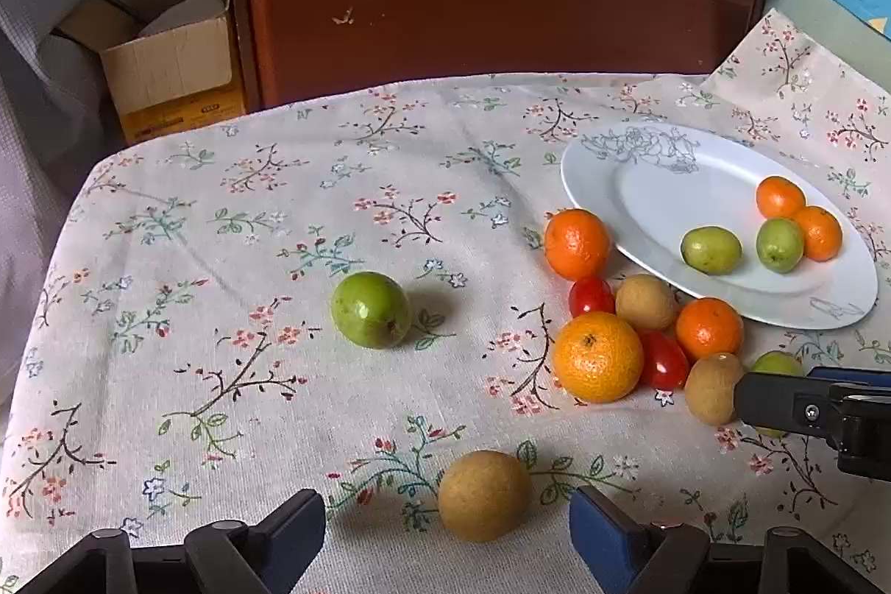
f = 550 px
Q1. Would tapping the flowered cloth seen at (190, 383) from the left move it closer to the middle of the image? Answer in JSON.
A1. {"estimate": "yes"}

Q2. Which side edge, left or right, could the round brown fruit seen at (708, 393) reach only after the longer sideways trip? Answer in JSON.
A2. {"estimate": "left"}

